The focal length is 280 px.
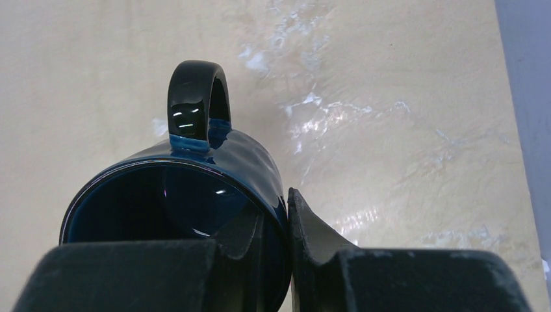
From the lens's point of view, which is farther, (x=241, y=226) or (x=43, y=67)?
(x=43, y=67)

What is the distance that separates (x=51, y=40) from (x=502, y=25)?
0.42 meters

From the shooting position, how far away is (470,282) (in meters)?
0.03

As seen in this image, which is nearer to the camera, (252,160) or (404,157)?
(252,160)

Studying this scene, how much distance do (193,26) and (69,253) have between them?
0.867 ft

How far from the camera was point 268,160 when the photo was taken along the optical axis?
0.486 feet

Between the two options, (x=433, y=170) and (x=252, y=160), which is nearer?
(x=252, y=160)

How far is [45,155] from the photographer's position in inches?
10.52

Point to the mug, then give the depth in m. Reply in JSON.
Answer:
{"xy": [246, 156], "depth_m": 0.125}

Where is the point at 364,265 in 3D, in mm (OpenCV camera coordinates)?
(10, 13, 34)

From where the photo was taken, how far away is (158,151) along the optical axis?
4.27 inches

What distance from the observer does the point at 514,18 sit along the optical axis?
0.27 meters

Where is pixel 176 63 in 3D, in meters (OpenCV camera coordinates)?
(-0.097, -0.089, 0.260)

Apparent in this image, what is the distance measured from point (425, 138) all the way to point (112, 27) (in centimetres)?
31.3

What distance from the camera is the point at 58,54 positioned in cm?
25.5

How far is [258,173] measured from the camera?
0.394ft

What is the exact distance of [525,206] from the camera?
11.45 inches
